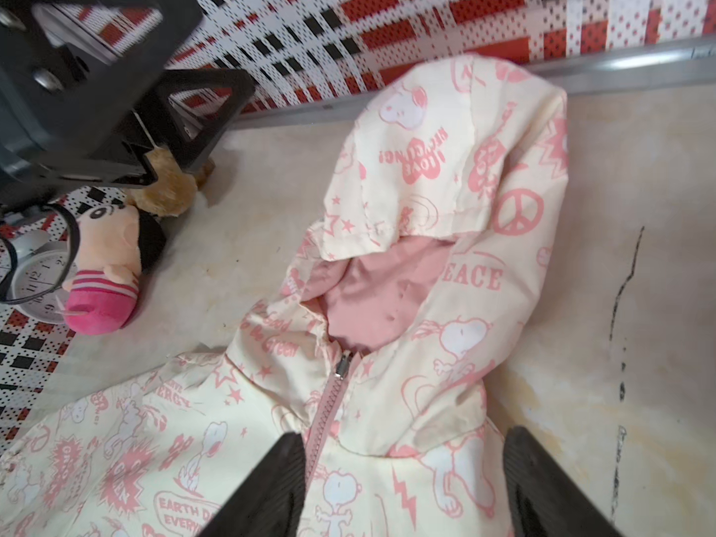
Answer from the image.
depth to the point at <338, 441>	22.6 cm
the point at <399, 155> depth (from camera)	24.7 cm
est. distance the point at <568, 535> to the point at <348, 354>	20.2 cm
